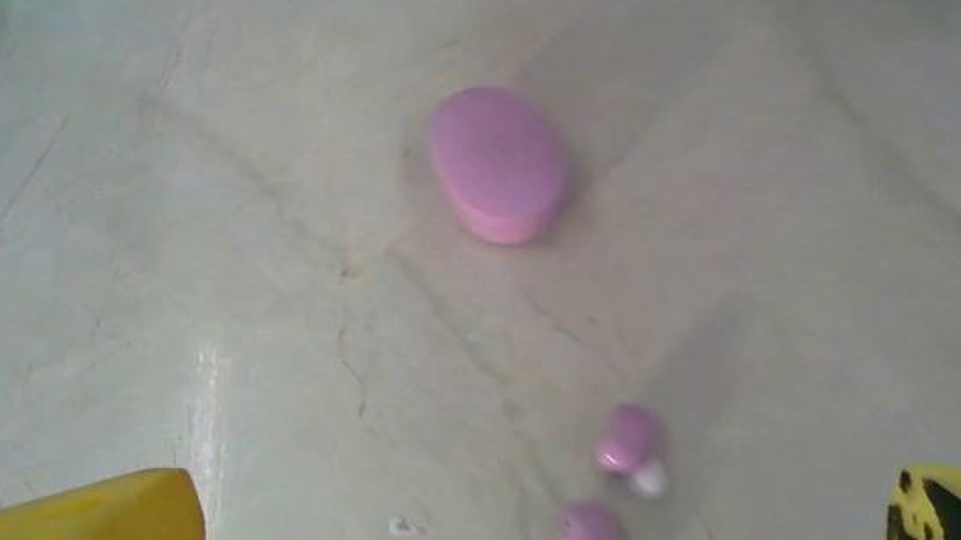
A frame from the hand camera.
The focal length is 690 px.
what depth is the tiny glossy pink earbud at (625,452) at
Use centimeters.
Depth: 20.4 cm.
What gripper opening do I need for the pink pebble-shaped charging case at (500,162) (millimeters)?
Something like 46 mm.
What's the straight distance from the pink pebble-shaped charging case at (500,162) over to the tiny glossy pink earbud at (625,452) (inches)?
Looks like 4.2 in.
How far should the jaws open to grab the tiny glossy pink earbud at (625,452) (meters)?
Something like 0.018 m.
